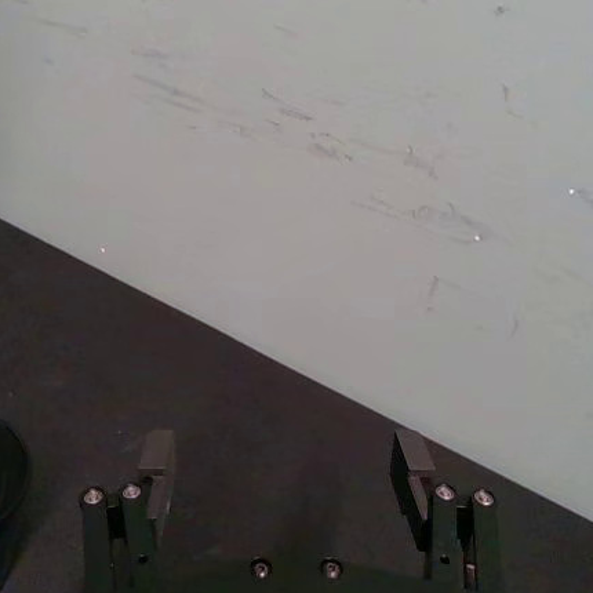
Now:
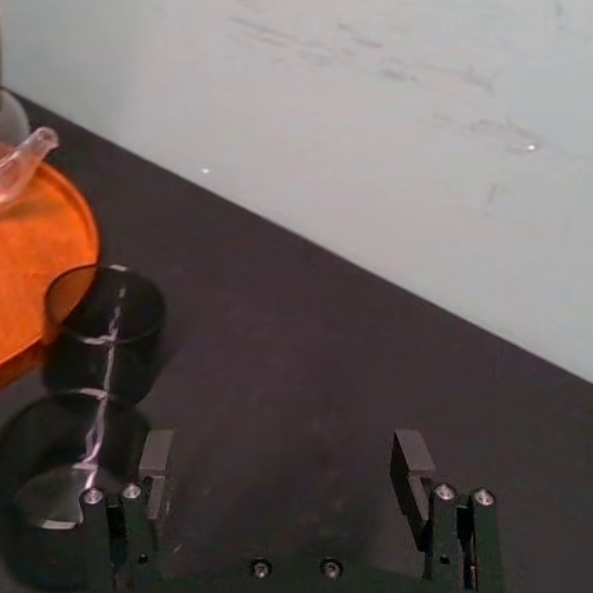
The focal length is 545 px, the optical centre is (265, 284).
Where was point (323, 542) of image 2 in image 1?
out of view
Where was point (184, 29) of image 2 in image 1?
[78, 86]
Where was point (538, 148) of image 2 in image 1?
[484, 239]
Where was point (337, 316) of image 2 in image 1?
[263, 436]
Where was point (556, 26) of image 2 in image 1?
[503, 110]
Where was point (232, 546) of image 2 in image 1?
out of view
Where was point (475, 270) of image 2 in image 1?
[415, 372]
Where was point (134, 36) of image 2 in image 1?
[17, 90]
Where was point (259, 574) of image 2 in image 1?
on the gripper
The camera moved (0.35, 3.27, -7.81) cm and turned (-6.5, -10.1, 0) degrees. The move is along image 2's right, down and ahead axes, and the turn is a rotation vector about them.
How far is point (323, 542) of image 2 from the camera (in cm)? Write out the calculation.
Match in image 1: out of view, so can't triangulate
Depth by eye ≈ 27.5 cm
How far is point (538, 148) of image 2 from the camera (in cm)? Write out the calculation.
Match in image 1: (484, 239)
Lens distortion: small
Corrected for the turn = (484, 239) rotated by (6.5, 10.1, 0) degrees = (611, 168)
Shift in x = 611 - 538 = 73 px
Pixels from centre = 611 - 265 = 346 px
Depth = (focal length · move right - pixels from centre · move ahead) / shift = (545 · 0.35 - 346 · (-7.81)) / 73 = (190.75 - (-2702.26)) / 73 = 2893.01 / 73 = 39.6 cm
